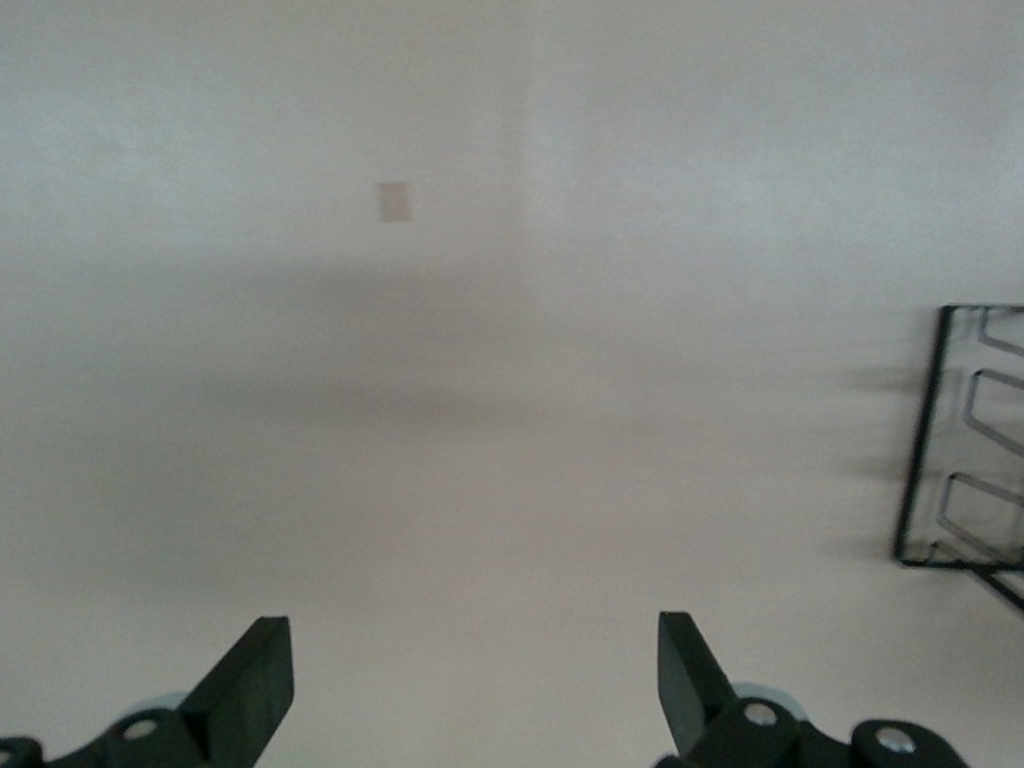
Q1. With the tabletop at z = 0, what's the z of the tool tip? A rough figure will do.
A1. 35 cm.

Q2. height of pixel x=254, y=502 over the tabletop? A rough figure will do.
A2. 0 cm.

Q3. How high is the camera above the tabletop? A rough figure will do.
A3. 49 cm.

